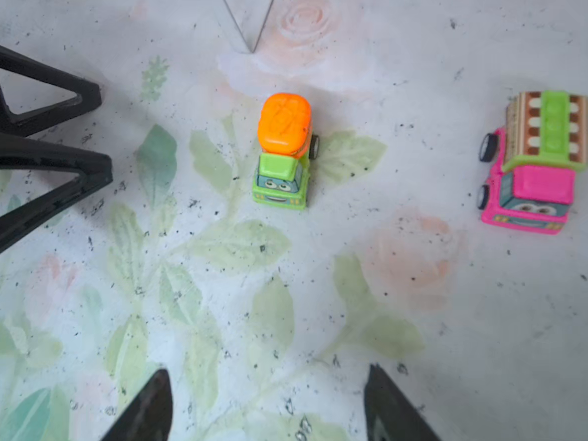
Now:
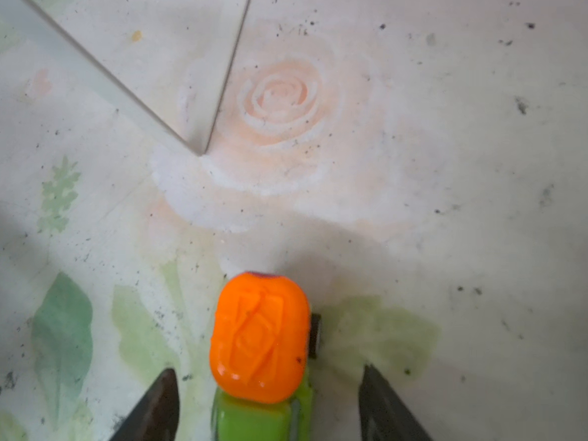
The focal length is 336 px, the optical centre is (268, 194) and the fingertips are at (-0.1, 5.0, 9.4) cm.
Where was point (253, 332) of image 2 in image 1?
[281, 115]
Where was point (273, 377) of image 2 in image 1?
[290, 136]
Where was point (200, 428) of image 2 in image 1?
[242, 203]
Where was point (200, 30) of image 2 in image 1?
out of view
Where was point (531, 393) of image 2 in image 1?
[432, 176]
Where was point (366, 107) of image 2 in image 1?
[359, 24]
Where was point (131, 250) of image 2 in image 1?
[202, 110]
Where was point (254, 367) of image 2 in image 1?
[281, 130]
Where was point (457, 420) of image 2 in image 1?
[390, 191]
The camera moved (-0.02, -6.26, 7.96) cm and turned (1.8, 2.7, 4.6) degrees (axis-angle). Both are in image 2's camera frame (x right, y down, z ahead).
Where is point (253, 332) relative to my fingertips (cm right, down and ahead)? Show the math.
Same point in image 1: (281, 115)
Lens distortion: small, but non-square pixels can throw off triangulation
Depth by eye ≈ 8.4 cm
Right of the camera ≈ -0.4 cm
Down from the camera ≈ 3.2 cm
Offset = (right, down, depth) - fingertips = (-0.4, 3.2, 8.4) - (-0.1, 5.0, 9.4) = (-0.3, -1.8, -1.0) cm
Is that point where the fingertips would close? no
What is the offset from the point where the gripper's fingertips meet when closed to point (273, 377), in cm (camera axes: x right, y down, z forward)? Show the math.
Same point in image 1: (290, 136)
Lens distortion: small, but non-square pixels can throw off triangulation
Depth by eye ≈ 8.0 cm
Right of the camera ≈ 0.1 cm
Down from the camera ≈ 4.1 cm
Offset = (right, down, depth) - fingertips = (0.1, 4.1, 8.0) - (-0.1, 5.0, 9.4) = (0.2, -0.9, -1.4) cm
Is that point where the fingertips would close? maybe
